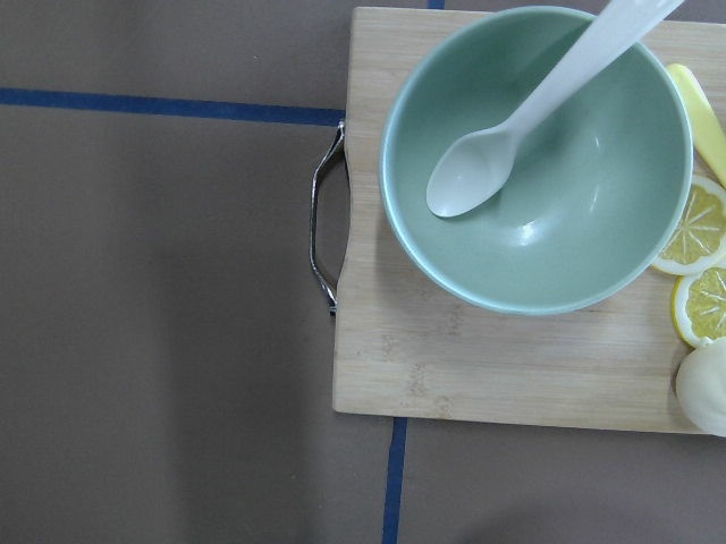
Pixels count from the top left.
Q: Which of the point at column 470, row 431 and the point at column 669, row 185 is at the front, depth-wise?
A: The point at column 669, row 185 is nearer.
Q: Would the point at column 548, row 158 be more than 200 millimeters from the camera in this shot?
A: yes
Q: What is the distance between the camera and the point at column 177, row 34? A rough figure will do.
A: The point at column 177, row 34 sits about 316 millimeters away.
Q: Guess how far the point at column 563, row 486 is from the lens. A rough figure will do.
A: I'd estimate 338 millimeters.
